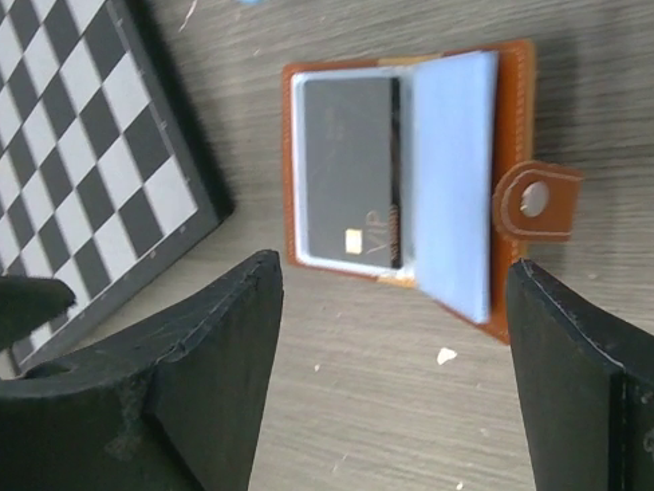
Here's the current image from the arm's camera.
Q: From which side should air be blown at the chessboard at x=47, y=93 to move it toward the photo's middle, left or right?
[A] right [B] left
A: B
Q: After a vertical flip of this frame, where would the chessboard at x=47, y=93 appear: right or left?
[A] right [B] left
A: B
